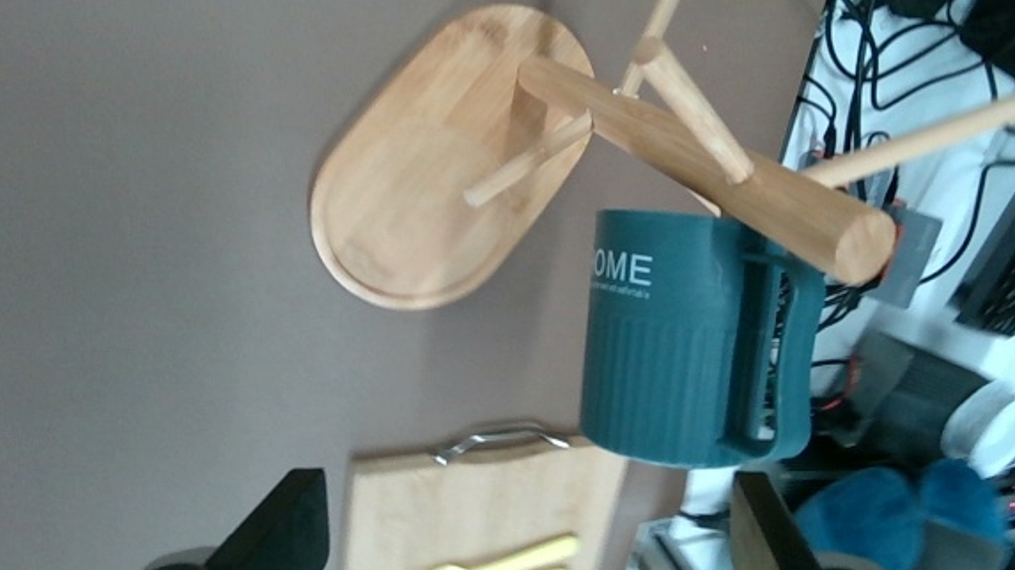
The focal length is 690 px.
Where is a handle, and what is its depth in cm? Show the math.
Position in the image: (789, 385)
Edge pixels: (737, 347), (809, 355)
Size in the image = sqrt((809 - 737)**2 + (355 - 347)**2) = 72 px
Actual size ~ 2.6 cm
Distance from the camera = focal length * actual size / size in the image = 690 * 2.6 / 72 = 24.9 cm
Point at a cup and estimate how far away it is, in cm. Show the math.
Position in the image: (702, 319)
Edge pixels: (688, 466), (713, 217)
Size in the image = sqrt((713 - 688)**2 + (466 - 217)**2) = 250 px
Actual size ~ 9.5 cm
Distance from the camera = focal length * actual size / size in the image = 690 * 9.5 / 250 = 26.2 cm
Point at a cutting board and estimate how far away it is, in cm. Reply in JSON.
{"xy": [418, 514], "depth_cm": 54.6}
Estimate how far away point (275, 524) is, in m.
0.12
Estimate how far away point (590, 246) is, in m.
0.53
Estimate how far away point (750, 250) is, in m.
0.26
